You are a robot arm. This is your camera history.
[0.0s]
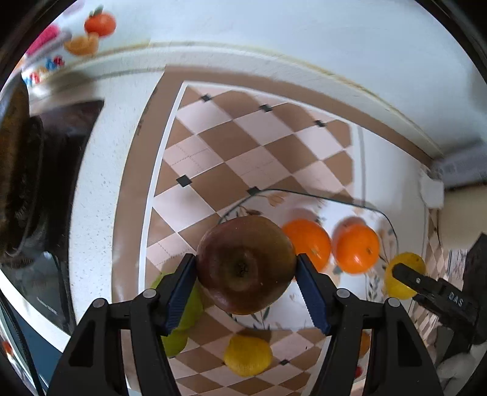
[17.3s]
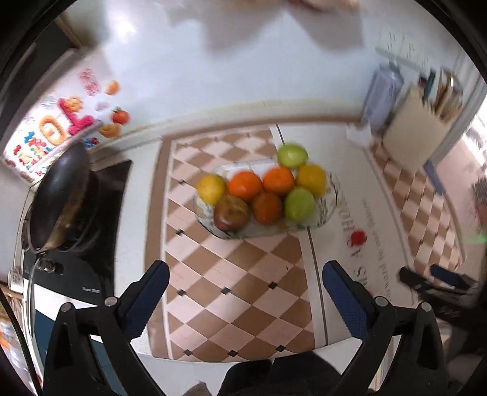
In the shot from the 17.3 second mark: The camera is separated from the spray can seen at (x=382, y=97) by 333 millimeters.
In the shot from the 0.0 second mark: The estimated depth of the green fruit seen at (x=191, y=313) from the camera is 155 millimeters.
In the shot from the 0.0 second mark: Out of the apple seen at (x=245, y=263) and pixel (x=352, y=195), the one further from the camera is pixel (x=352, y=195).
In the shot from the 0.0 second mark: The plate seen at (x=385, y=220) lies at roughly 213 millimeters from the camera.
